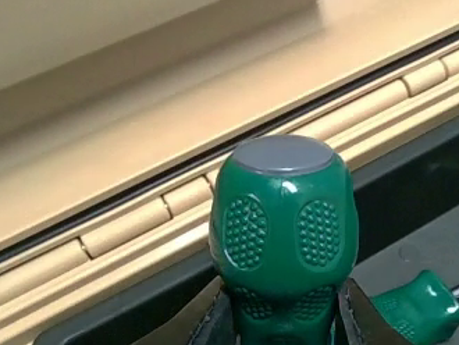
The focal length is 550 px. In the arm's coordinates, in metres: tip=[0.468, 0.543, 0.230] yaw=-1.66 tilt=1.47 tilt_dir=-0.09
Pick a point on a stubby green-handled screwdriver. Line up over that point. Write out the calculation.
Stubby green-handled screwdriver: pixel (283, 216)
Where the gripper would land: (286, 291)
Offset right in the image ≈ 0.001 m
Offset up in the image ≈ -0.003 m
Image right, in the arm's axes = (cos(yaw), sin(yaw)) = (cos(-1.66), sin(-1.66)) = (-0.089, -0.996)
Image up, in the arm's axes = (-sin(yaw), cos(yaw)) = (0.996, -0.089)
Move = offset right × image right + offset up × image up = 0.001 × (-0.089, -0.996) + (-0.003) × (0.996, -0.089) = (-0.003, -0.001) m
Goal = tip + move = (0.468, 0.543) + (-0.003, -0.001) = (0.465, 0.542) m
Distance to move = √((-0.003)² + (-0.001)²) = 0.003 m
Lined up before the move (within 0.02 m)? 0.003 < 0.02, so yes
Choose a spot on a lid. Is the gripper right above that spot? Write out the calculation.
Lid: pixel (68, 42)
Where the gripper would land: (286, 291)
Offset right in the image ≈ -0.065 m
Offset up in the image ≈ 0.066 m
Image right, in the arm's axes = (cos(yaw), sin(yaw)) = (cos(-1.66), sin(-1.66)) = (-0.089, -0.996)
Image up, in the arm's axes = (-sin(yaw), cos(yaw)) = (0.996, -0.089)
Move = offset right × image right + offset up × image up = -0.065 × (-0.089, -0.996) + 0.066 × (0.996, -0.089) = (0.072, 0.059) m
Goal = tip + move = (0.468, 0.543) + (0.072, 0.059) = (0.540, 0.602) m
Distance to move = √(0.072² + 0.059²) = 0.093 m
Lined up (within 0.02 m)? 0.093 ≥ 0.02, so no
